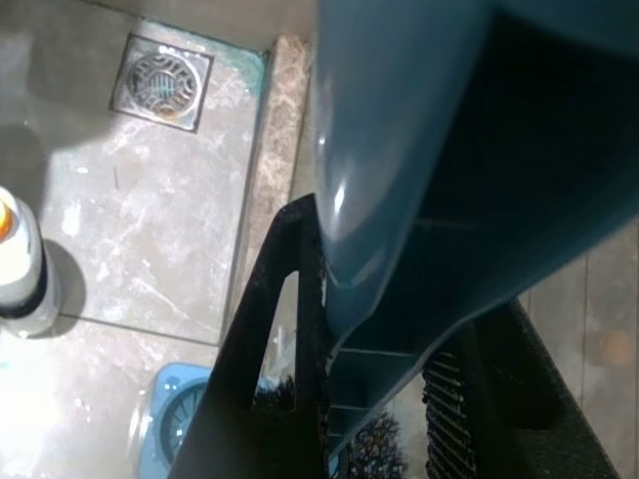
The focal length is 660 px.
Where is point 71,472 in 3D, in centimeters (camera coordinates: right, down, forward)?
(-24.3, 22.7, 63.1)

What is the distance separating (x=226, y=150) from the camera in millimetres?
763

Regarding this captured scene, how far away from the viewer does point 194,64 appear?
78.0 cm

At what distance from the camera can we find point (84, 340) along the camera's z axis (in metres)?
0.668

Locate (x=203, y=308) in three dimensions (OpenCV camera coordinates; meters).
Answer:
(-0.126, 0.074, 0.709)

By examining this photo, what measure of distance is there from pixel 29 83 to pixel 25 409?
35.4 cm

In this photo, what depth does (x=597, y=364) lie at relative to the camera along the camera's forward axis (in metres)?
0.822

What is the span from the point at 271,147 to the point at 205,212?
10.4cm

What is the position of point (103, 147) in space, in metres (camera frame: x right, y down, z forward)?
(-0.240, -0.102, 0.727)

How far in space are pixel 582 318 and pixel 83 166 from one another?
630 millimetres

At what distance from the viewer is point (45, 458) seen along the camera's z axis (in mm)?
628

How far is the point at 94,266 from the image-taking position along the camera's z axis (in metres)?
0.690

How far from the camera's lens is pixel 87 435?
25.34 inches

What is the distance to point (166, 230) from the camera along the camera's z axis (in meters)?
0.721

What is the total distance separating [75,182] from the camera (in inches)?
27.92

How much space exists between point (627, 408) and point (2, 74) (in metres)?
0.836

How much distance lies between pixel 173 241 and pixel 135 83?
192 mm

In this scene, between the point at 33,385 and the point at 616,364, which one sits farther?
the point at 616,364

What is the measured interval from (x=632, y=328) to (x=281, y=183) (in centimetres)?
50.1
